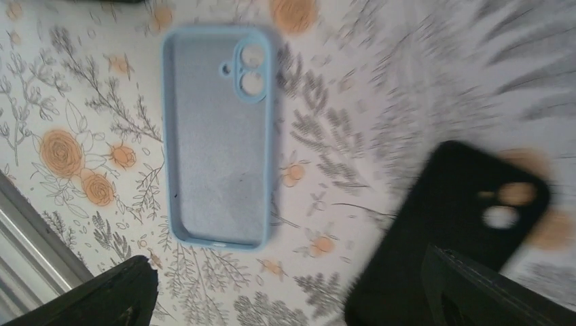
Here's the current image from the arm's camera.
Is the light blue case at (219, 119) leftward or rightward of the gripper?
left
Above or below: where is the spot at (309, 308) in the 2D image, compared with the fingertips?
below
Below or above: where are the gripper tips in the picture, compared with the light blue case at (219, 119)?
below
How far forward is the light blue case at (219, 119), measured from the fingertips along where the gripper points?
approx. 12.5 centimetres
